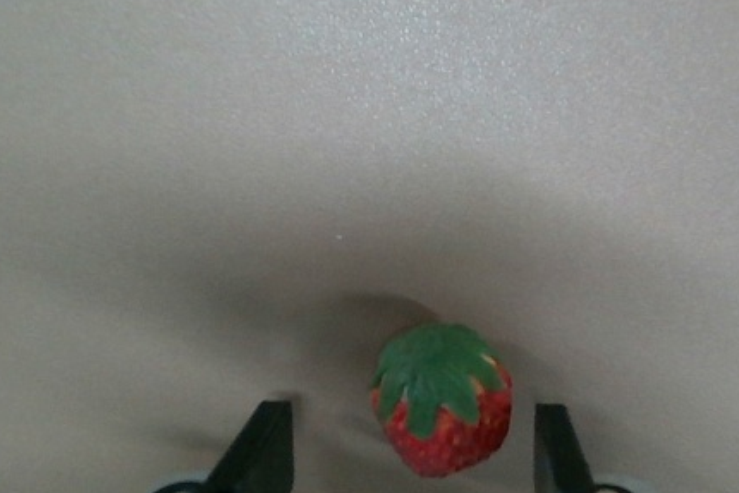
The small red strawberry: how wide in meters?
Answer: Somewhere near 0.029 metres.
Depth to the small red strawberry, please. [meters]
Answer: Roughly 0.140 metres from the viewpoint.
